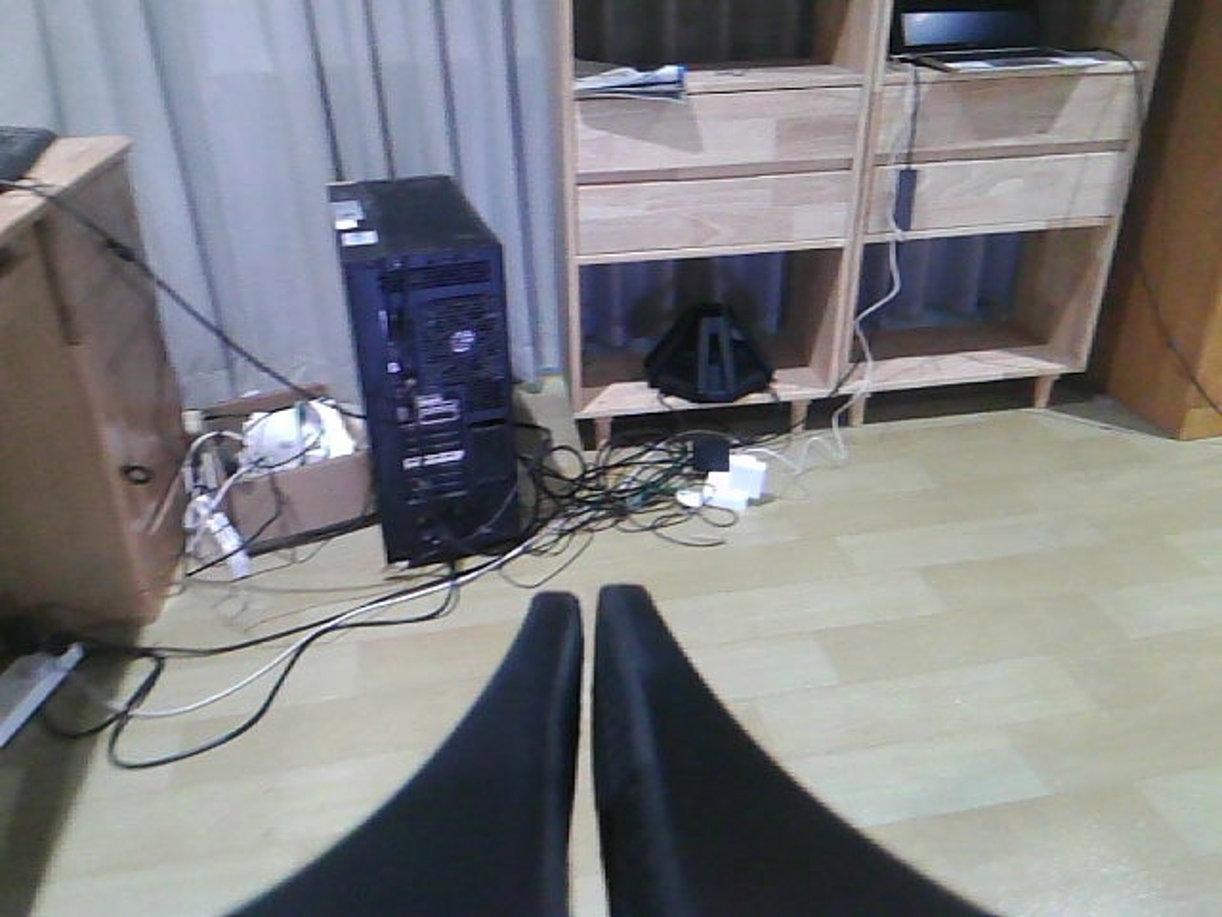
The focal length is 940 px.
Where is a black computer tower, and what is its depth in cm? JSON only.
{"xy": [417, 253], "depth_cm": 146.7}
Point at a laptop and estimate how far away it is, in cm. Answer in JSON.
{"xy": [982, 37], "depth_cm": 189.9}
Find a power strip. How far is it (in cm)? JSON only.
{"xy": [41, 673], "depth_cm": 143.6}
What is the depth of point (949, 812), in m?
1.217
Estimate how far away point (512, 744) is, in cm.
8.0
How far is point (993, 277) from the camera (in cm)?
241.3
